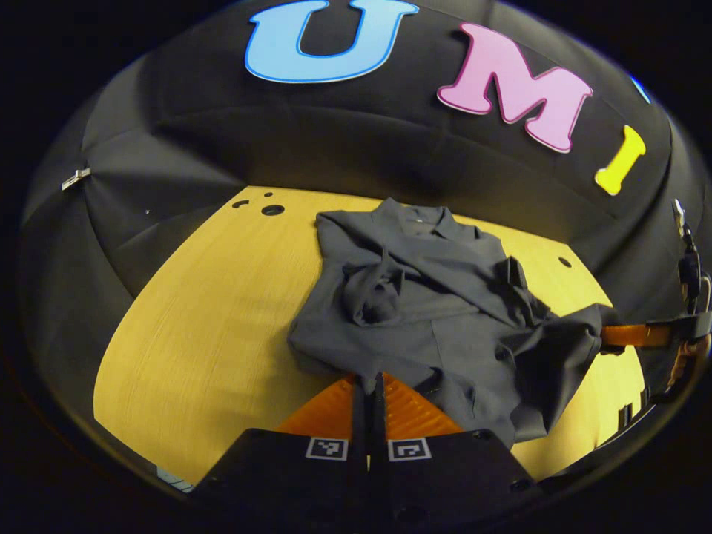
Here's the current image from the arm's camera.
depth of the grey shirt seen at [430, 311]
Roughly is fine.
It's roughly 0.32 m from the lens.

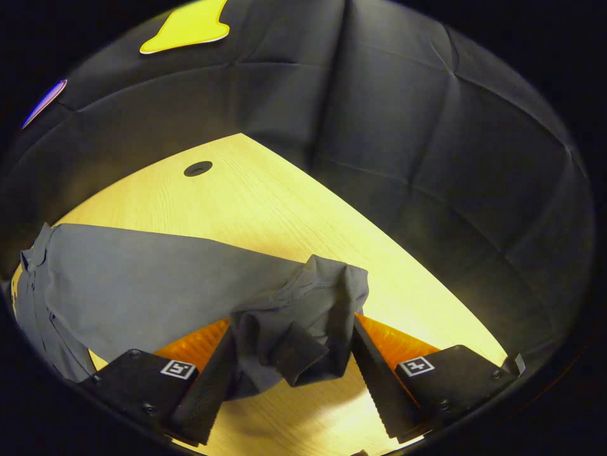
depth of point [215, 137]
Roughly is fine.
It's roughly 0.41 m from the lens.

